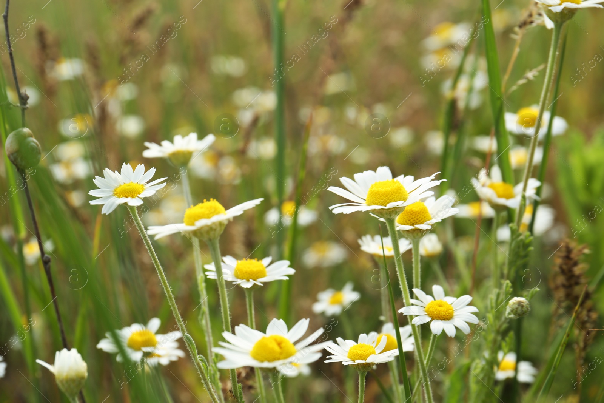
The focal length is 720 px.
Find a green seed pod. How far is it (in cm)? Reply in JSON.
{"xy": [23, 149], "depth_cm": 19.2}
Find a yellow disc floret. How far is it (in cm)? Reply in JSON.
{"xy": [272, 349], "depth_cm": 17.2}
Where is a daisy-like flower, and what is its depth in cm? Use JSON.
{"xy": [382, 192], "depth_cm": 19.3}
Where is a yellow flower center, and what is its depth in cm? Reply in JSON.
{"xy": [386, 193], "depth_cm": 19.3}
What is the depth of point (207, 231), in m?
0.19
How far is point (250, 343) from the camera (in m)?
0.18
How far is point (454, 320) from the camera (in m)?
0.20
